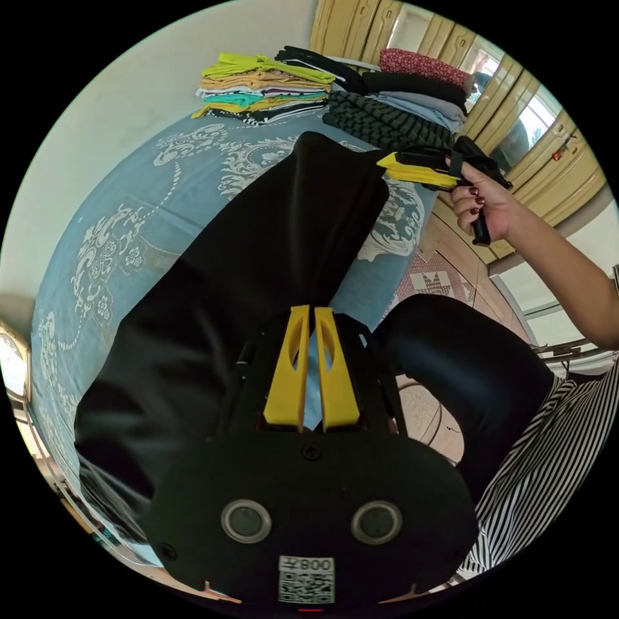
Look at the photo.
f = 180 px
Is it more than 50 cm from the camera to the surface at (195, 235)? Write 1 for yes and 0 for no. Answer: 0
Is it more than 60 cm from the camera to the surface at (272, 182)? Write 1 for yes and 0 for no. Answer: 0
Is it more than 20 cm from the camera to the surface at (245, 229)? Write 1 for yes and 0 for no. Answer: 1
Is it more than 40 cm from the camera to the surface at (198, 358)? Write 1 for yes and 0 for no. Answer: 0
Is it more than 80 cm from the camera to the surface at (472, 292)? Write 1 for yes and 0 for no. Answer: 1
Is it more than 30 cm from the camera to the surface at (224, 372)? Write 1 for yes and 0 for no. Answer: 0
